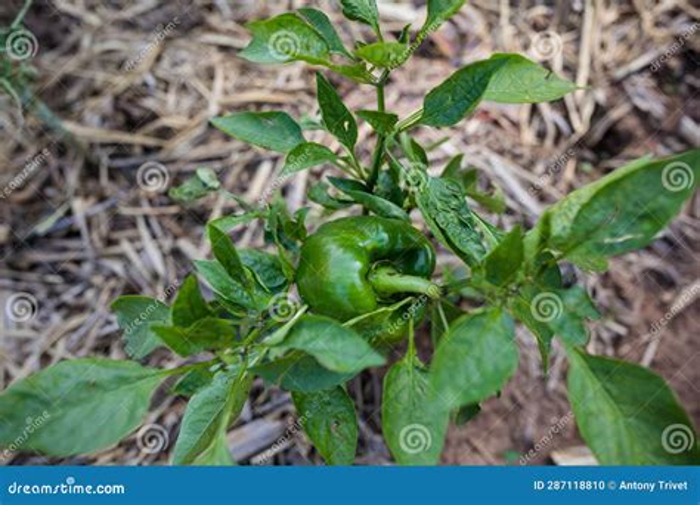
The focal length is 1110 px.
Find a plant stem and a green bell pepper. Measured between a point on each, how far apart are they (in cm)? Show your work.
Plant stem: pixel (381, 136), depth ≈ 59.7 cm
Green bell pepper: pixel (364, 266), depth ≈ 58.5 cm
Difference across the image ≈ 7.0 cm
Depth difference = 59.7 - 58.5 = 1.2 cm
Straight-line distance = √(difference across the image² + depth difference²) = √(7.0² + 1.2²) = 7.1 cm
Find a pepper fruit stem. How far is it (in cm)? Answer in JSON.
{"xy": [400, 282], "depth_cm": 57.8}
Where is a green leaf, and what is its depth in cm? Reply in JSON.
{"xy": [491, 87], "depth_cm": 59.3}
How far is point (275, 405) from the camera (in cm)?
80.4
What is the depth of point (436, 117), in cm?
58.2
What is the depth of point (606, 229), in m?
0.491
